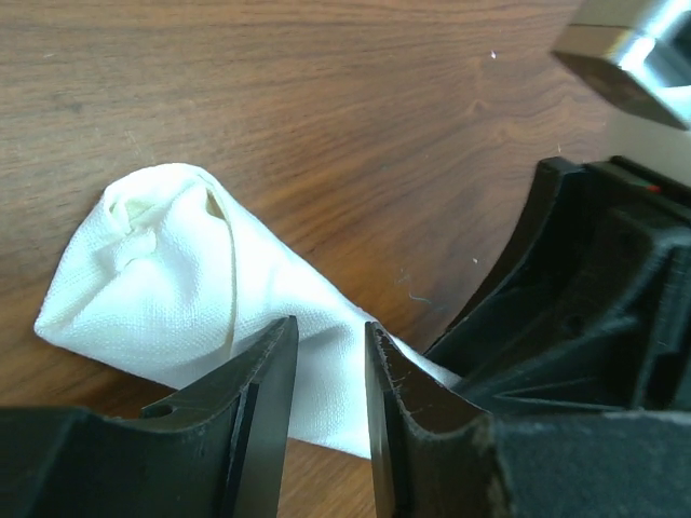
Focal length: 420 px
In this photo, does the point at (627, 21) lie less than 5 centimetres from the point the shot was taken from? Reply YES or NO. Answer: NO
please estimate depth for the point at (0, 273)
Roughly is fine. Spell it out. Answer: Eleven centimetres
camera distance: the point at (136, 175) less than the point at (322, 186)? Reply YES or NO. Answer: YES
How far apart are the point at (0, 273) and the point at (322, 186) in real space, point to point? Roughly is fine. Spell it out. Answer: Twelve centimetres
